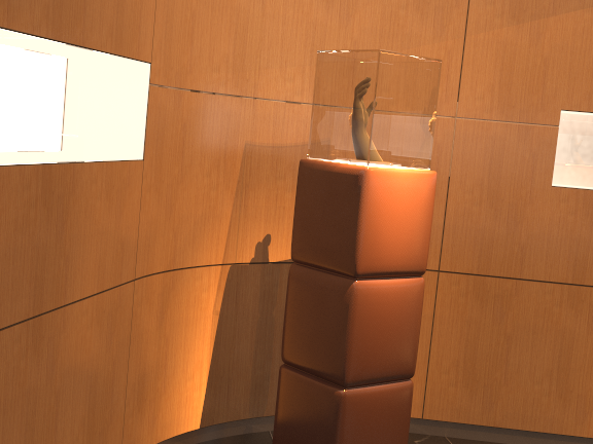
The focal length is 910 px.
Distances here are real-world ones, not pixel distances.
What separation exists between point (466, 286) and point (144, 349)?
1.89 m

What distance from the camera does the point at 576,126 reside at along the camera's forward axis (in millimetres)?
4933

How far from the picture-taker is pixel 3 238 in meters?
2.74

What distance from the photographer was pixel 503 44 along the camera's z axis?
4.90m

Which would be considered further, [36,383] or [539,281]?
[539,281]

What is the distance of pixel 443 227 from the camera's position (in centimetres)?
500

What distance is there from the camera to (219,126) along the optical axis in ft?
14.3

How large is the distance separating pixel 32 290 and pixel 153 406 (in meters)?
1.41

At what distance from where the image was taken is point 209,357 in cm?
453

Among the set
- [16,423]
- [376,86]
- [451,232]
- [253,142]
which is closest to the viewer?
[16,423]

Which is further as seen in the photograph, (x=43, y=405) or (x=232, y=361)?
(x=232, y=361)

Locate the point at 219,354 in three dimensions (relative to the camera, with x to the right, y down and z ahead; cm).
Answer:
(-39, 67, 458)

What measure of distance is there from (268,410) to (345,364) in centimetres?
99

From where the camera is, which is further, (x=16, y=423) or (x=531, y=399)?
(x=531, y=399)

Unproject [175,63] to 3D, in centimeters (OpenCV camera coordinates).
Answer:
(-53, -70, 399)

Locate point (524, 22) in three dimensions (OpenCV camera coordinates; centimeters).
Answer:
(119, -105, 488)

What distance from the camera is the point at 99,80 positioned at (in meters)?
3.30

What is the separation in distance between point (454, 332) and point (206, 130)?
5.97 ft

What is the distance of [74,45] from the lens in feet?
10.1

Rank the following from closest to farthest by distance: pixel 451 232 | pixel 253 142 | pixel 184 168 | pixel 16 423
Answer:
pixel 16 423 < pixel 184 168 < pixel 253 142 < pixel 451 232

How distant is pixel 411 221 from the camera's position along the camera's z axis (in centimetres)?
412

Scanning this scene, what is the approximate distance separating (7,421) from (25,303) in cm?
39

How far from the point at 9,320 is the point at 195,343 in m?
1.67
